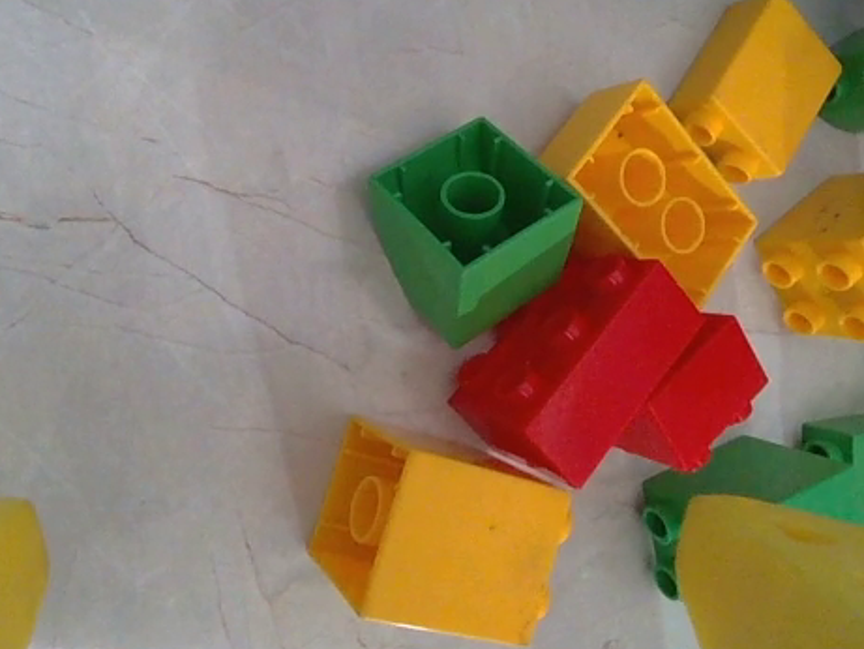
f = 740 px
The alignment correction needed for the yellow brick at (658,201) in the gripper's own frame is 7 centimeters right and 1 centimeter up.
In the wrist camera view, aligning the jaws with the yellow lego at (437,539) takes a move of 1 centimeter right and 3 centimeters down.
From the end effector fingertips to the green lego at (475,224) it is 7 centimeters.
The yellow brick at (658,201) lies at roughly 17 centimeters from the camera.
